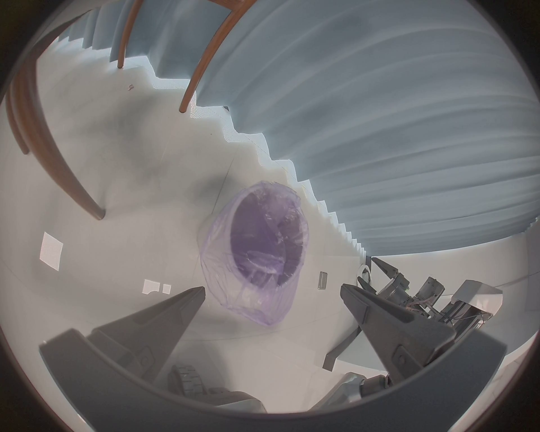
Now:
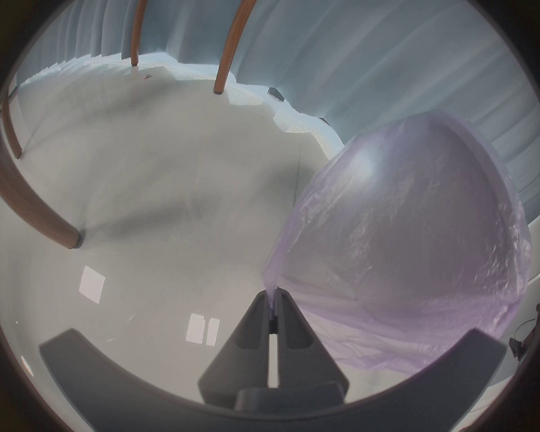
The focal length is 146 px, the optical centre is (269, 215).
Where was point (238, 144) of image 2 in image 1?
[189, 159]
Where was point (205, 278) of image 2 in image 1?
[166, 232]
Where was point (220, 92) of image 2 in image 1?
[183, 111]
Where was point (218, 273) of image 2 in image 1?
[172, 230]
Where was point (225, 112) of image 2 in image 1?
[184, 131]
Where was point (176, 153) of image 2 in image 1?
[153, 166]
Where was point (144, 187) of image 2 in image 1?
[137, 186]
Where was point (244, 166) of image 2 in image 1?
[191, 175]
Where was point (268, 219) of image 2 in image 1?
[199, 206]
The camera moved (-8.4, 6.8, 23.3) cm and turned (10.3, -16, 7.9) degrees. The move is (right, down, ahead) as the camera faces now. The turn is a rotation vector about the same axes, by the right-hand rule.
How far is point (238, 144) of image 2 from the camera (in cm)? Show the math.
Match in image 1: (189, 159)
Lens distortion: too large to triangulate
Depth by eye ≈ 26.2 cm
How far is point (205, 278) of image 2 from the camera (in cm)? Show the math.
Match in image 1: (166, 232)
Lens distortion: too large to triangulate
Depth by eye ≈ 16.0 cm
